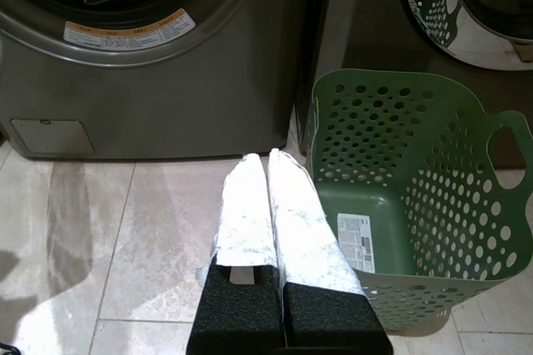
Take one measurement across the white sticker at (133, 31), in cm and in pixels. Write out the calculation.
Physical size ≈ 24.1 cm
Endpoints: (65, 39), (195, 25)
Size in the image = √((195 − 65)² + (39 − 25)²) = 131 px
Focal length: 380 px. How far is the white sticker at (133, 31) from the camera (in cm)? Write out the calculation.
Distance from the camera = focal length × physical size ÷ size in the image = 380 × 24.1 ÷ 131 = 69.9 cm
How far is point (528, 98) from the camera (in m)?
0.74
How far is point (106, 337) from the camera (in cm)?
68.4
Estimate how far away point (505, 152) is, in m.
0.86
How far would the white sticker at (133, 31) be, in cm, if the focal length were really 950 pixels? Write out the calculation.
Distance from the camera = focal length × physical size ÷ size in the image = 950 × 24.1 ÷ 131 = 174.8 cm
